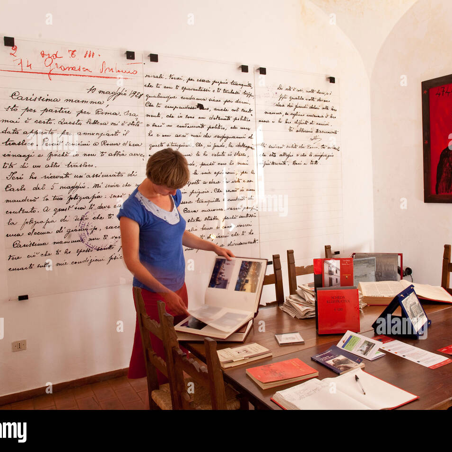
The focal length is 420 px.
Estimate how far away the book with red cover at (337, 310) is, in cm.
197.9
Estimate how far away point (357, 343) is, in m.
1.80
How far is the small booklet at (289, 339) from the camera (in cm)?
193.4
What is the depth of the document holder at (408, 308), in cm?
192.4
